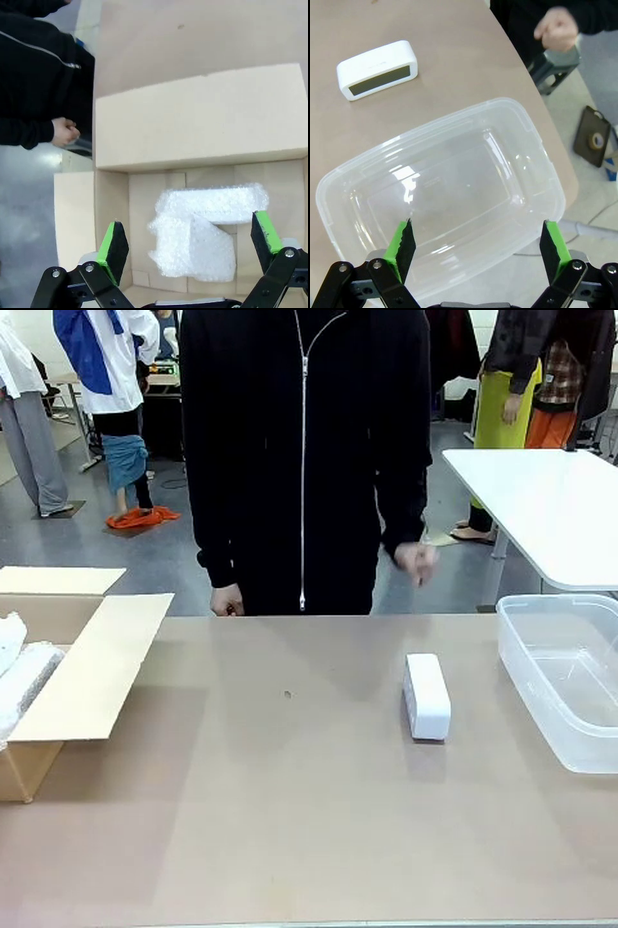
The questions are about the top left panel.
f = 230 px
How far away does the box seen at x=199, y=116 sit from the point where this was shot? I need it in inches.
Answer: 12.6 in.
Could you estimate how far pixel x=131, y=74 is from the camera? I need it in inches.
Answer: Roughly 20.3 in from the viewpoint.
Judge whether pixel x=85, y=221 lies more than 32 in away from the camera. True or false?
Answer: False
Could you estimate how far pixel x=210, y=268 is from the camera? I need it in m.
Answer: It's roughly 0.283 m from the lens.
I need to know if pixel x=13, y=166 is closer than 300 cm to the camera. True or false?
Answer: True
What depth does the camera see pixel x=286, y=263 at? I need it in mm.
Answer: Approximately 77 mm.
